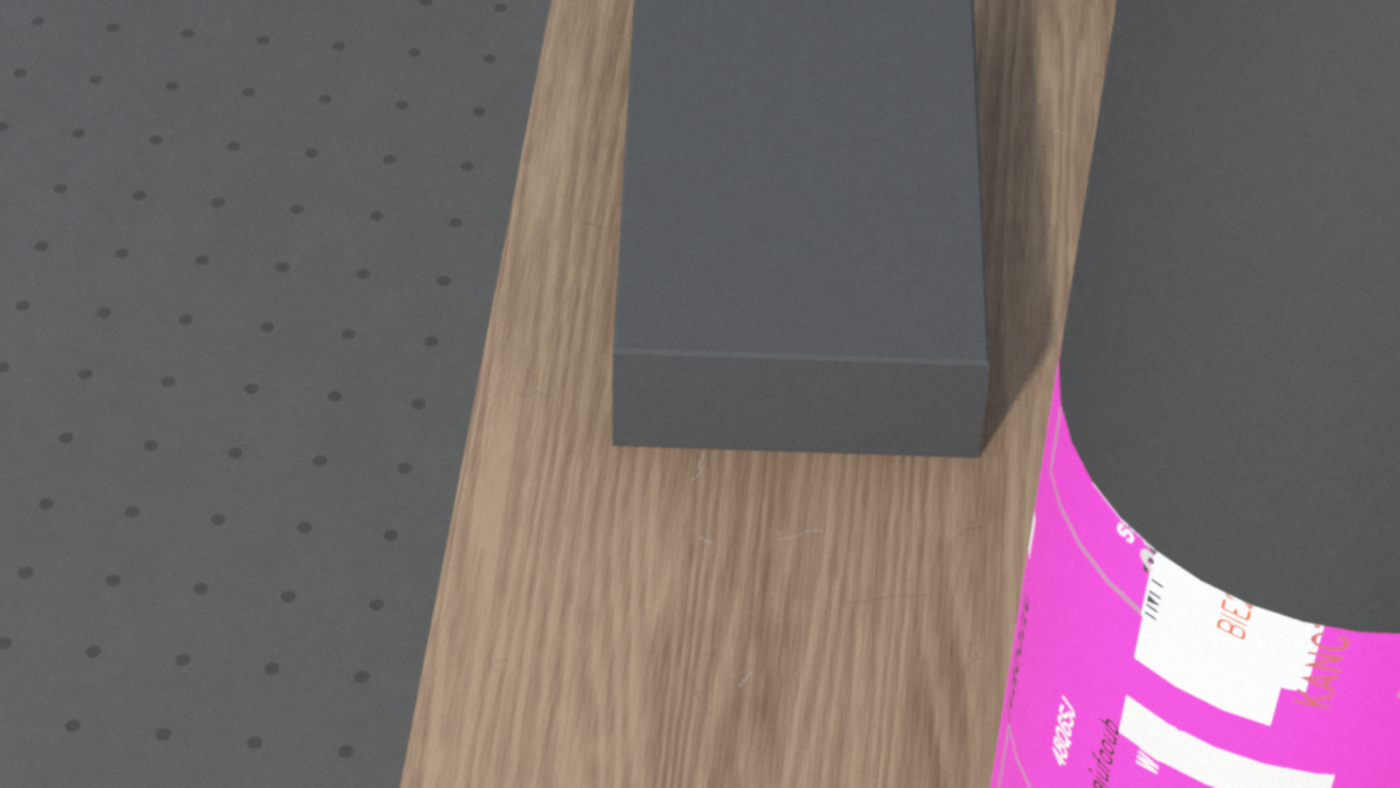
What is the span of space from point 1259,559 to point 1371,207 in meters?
0.069

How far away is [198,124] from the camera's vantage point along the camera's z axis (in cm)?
195.4

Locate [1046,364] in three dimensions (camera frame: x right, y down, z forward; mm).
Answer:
(74, -6, 680)

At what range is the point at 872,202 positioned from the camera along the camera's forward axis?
2.192ft

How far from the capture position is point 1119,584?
0.462 m

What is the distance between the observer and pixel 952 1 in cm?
71.0

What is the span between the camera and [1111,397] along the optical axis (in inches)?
17.42

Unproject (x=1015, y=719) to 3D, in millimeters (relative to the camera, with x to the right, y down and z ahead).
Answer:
(52, 54, 522)

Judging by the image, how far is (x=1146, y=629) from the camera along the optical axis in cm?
46.2

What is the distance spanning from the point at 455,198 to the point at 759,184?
1.258 meters

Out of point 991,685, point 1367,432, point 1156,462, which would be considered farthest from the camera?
point 991,685

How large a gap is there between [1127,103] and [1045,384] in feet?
0.878

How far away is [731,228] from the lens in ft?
2.173

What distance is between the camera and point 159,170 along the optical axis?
1.927m

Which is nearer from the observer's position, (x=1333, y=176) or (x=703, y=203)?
(x=1333, y=176)

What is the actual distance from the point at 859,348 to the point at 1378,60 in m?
0.269

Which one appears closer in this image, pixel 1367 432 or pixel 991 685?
pixel 1367 432

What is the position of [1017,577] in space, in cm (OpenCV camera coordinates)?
(6.4, 3.7, 64.2)

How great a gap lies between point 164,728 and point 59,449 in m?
0.205

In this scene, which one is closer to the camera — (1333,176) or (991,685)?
(1333,176)

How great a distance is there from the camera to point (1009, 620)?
2.083ft

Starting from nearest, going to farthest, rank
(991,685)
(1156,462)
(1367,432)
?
(1367,432) → (1156,462) → (991,685)

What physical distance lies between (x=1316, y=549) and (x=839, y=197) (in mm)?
253
